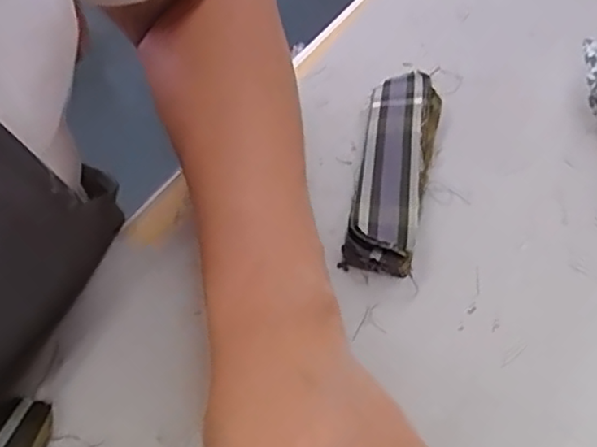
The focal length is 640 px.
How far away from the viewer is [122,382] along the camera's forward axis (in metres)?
0.290

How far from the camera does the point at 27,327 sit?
265mm

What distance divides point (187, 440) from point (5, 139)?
14.1cm

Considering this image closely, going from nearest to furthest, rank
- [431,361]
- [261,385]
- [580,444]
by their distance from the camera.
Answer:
1. [261,385]
2. [580,444]
3. [431,361]

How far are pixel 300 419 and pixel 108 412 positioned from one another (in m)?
0.103

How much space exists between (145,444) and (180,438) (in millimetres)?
14

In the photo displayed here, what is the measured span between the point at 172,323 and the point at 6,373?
71 millimetres

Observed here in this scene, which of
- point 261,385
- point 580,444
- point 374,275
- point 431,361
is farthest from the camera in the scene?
point 374,275

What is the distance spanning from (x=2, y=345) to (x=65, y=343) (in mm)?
47

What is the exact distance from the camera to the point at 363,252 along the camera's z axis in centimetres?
32.3

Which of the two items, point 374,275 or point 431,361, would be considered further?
point 374,275

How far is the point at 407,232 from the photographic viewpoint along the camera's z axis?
325 mm

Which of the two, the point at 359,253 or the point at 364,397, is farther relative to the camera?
the point at 359,253

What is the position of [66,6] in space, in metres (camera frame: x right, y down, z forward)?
(-0.079, -0.075, 0.232)

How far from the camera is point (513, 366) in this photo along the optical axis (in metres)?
0.291

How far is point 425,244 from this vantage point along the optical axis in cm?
34.0

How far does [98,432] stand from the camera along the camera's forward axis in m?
0.274

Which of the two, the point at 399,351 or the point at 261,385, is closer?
the point at 261,385

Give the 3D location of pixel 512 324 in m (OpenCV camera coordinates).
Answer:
(0.105, 0.050, 0.304)

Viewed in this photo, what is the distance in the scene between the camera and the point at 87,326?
30.5 cm

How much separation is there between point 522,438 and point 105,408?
0.180 meters

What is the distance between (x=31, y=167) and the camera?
0.213m

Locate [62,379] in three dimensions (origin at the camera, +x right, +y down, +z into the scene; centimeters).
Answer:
(-10.2, 6.8, 29.0)
